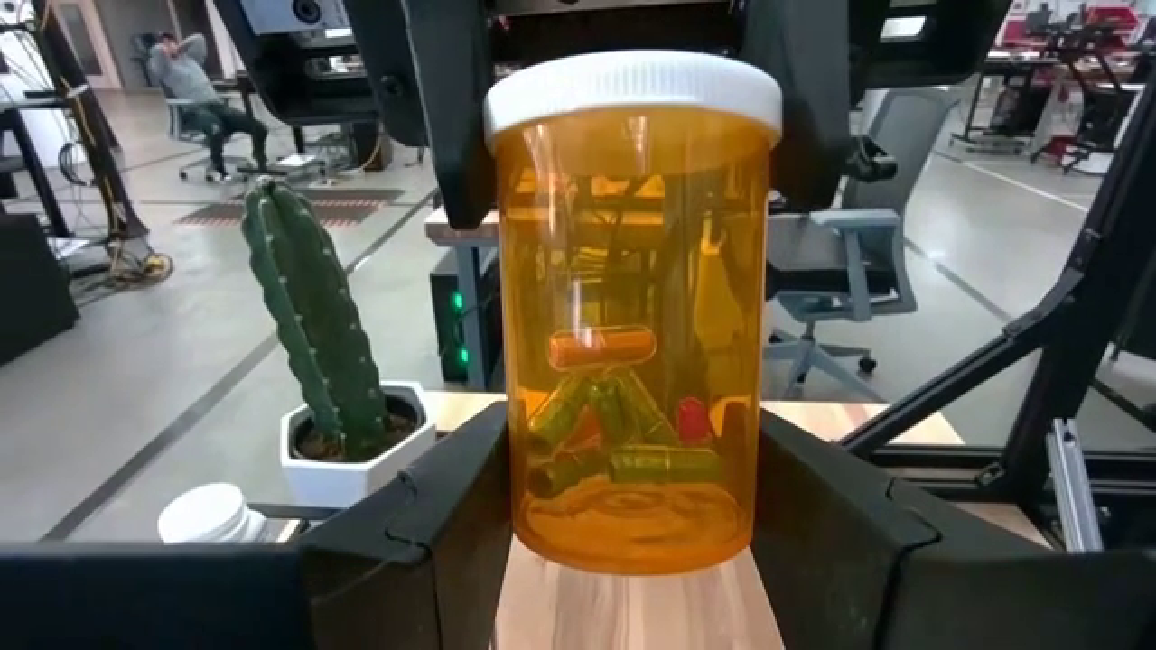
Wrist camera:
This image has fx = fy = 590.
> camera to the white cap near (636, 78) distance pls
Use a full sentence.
The white cap near (636, 78) has a depth from the camera of 3.0 inches.
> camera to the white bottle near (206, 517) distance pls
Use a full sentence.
The white bottle near (206, 517) has a depth from the camera of 12.1 inches.
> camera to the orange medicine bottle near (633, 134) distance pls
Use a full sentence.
The orange medicine bottle near (633, 134) has a depth from the camera of 3.0 inches.
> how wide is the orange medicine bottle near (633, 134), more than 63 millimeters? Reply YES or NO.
NO.
